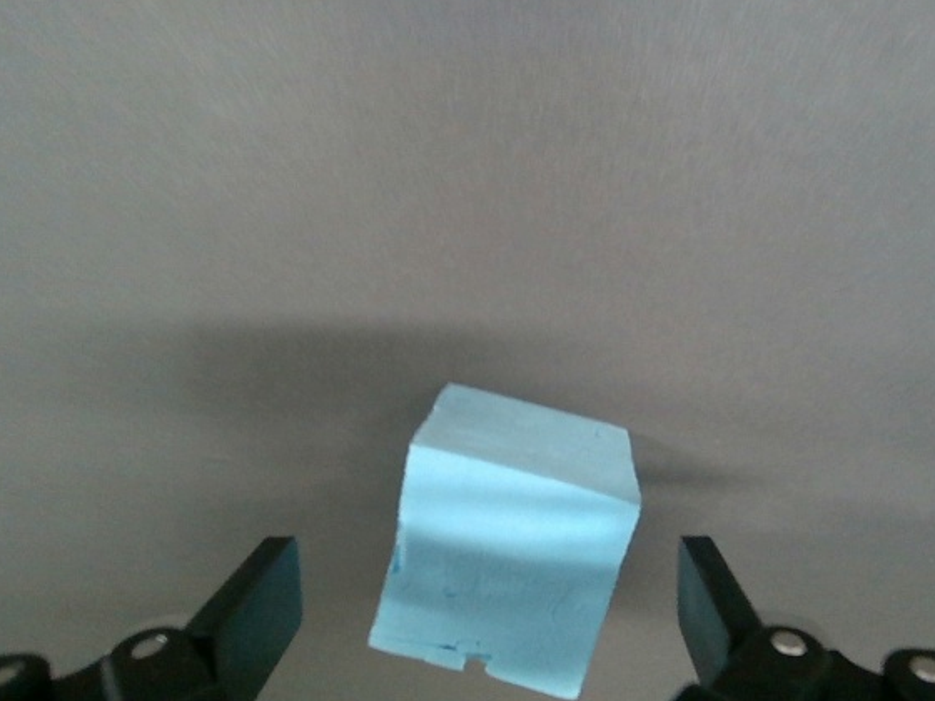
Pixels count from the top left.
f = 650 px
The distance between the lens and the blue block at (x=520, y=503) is 158 millimeters.
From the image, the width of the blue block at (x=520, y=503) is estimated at 56 millimeters.
